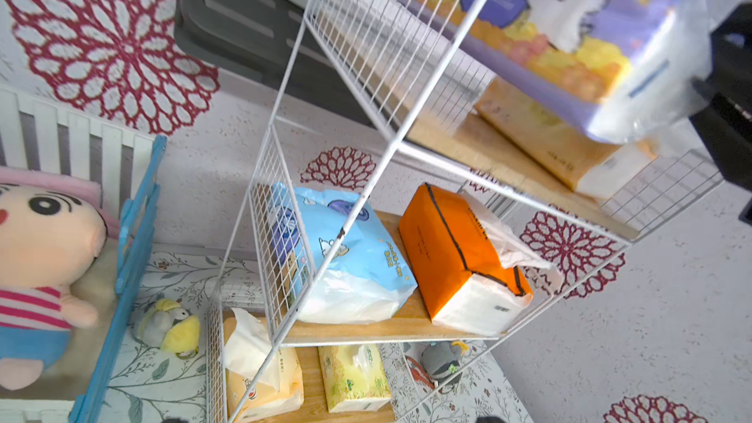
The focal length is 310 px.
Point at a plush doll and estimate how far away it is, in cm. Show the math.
Position in the image: (24, 237)
Endpoints: (7, 183), (35, 379)
Size in pixels = √((35 - 7)² + (379 - 183)²) = 198 px
Actual size ≈ 17.2 cm
Distance from the camera = focal length · actual size / size in pixels = 310 · 17.2 / 198 = 26.9 cm
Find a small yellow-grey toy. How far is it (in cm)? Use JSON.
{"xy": [167, 328], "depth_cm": 40.5}
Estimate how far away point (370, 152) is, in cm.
59.8
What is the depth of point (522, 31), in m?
0.150
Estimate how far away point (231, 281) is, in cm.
56.7
